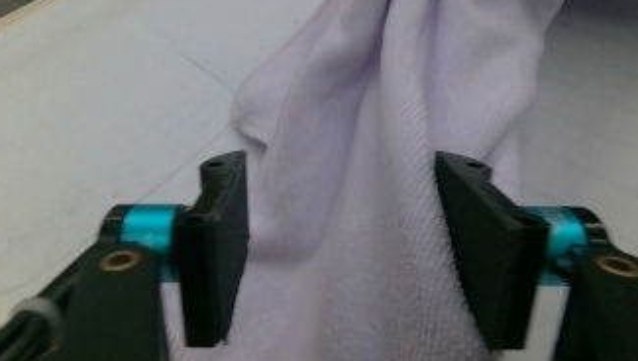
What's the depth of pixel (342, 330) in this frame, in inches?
approximately 3.7 in

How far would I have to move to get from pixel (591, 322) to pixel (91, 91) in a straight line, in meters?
approximately 0.248 m

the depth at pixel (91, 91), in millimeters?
approximately 232 mm

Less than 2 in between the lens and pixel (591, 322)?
nope

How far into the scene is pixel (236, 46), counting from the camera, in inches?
approximately 9.4 in

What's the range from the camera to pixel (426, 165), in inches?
approximately 4.2 in

